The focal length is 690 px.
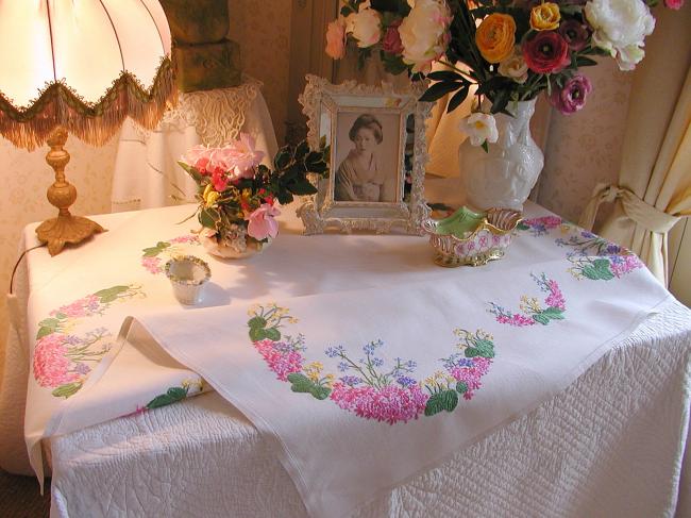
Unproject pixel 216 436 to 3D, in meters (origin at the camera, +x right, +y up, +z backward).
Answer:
(-0.15, -0.21, -0.81)

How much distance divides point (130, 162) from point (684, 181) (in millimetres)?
1309

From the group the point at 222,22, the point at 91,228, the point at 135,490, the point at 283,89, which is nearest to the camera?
the point at 135,490

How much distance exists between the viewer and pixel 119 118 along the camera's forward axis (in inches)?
42.5

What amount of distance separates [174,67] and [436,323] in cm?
58

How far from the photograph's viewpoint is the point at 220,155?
46.0 inches

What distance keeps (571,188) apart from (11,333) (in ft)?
4.07

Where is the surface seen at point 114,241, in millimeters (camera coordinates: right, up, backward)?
(-418, 31, -1243)

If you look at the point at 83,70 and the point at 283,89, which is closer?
the point at 83,70

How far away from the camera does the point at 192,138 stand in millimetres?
1702

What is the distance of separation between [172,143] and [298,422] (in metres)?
1.12

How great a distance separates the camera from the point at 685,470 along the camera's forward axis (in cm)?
121

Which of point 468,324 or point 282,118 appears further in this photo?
point 282,118

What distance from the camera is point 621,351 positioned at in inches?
40.0

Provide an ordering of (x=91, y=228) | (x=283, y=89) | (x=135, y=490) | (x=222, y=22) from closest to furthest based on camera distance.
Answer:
1. (x=135, y=490)
2. (x=91, y=228)
3. (x=222, y=22)
4. (x=283, y=89)

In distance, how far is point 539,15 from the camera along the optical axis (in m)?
1.02

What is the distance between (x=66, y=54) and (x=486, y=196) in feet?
2.52

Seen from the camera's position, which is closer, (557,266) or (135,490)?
(135,490)

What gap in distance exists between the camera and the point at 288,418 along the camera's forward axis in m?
0.82

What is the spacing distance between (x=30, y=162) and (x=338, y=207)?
973mm

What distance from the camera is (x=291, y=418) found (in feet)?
2.71

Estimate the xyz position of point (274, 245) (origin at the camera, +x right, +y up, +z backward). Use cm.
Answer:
(-13, 3, -125)

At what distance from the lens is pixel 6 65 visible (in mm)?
997
